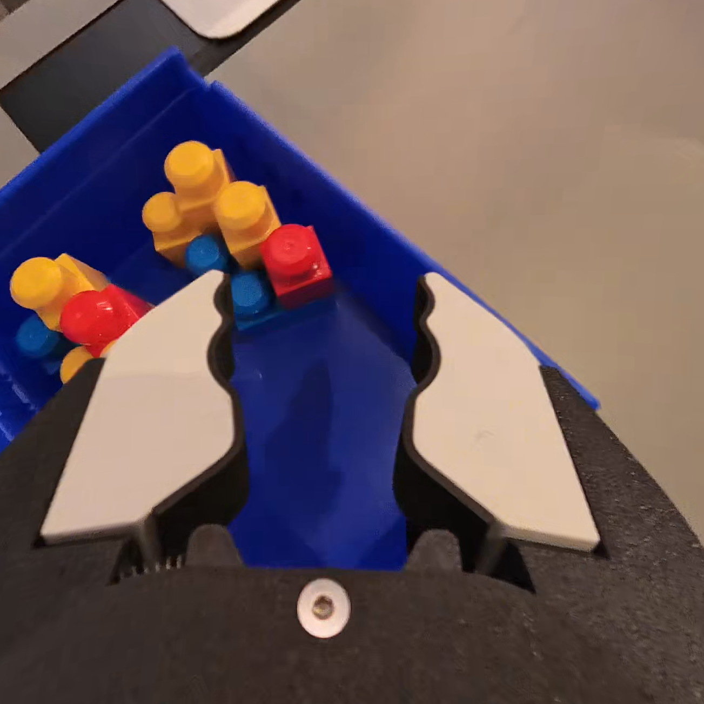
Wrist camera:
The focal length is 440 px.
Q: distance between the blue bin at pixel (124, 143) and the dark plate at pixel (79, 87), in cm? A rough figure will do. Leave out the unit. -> 16
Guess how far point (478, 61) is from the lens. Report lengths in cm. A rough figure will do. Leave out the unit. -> 32
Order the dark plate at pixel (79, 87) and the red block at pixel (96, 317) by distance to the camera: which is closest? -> red block
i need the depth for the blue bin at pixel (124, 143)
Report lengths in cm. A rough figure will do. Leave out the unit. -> 24
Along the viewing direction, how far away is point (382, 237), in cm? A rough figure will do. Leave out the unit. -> 21
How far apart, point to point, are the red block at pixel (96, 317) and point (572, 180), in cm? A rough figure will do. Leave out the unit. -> 32
